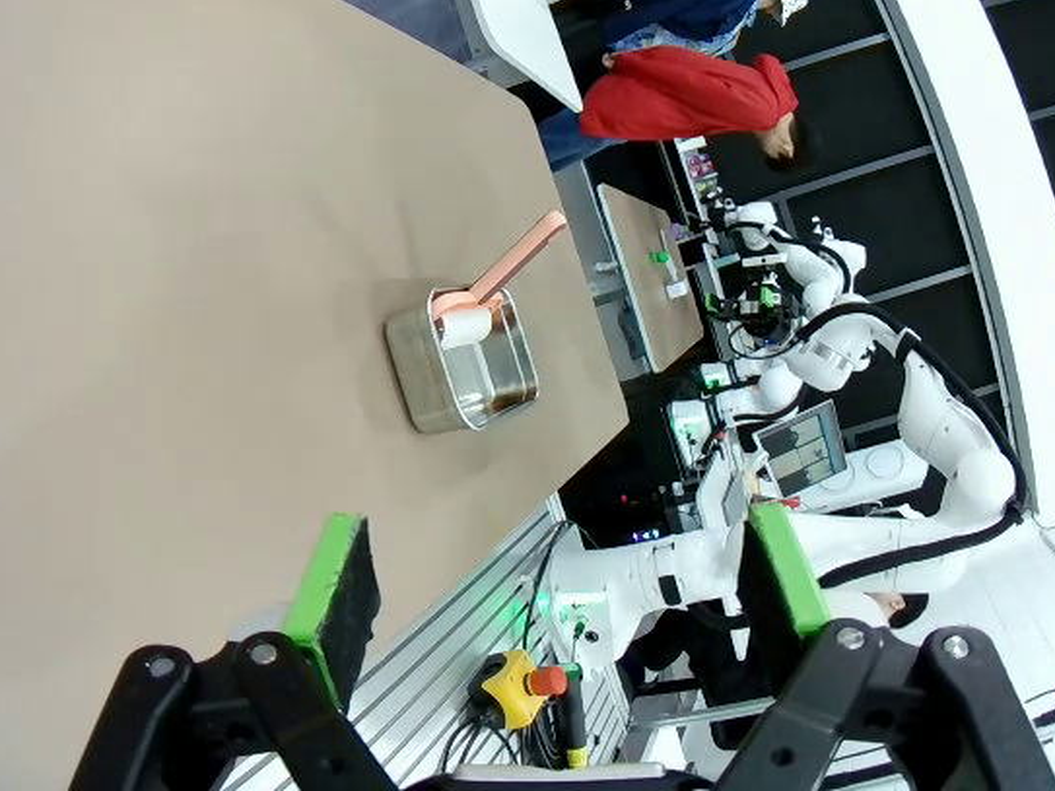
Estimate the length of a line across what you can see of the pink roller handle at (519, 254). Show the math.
Real span ≈ 10.7 cm
Edge pixels: (475, 297), (562, 214)
Span in pixels = √((562 - 475)² + (297 - 214)²) = 120 px
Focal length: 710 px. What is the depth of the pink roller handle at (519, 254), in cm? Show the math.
Depth = focal length · real span / span in pixels = 710 · 10.7 / 120 = 63.3 cm
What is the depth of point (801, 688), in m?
0.089
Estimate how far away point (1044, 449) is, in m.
3.679
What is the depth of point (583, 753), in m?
0.886
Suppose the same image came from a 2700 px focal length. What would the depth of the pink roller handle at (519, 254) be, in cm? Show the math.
Depth = focal length · real span / span in pixels = 2700 · 10.7 / 120 = 240.7 cm
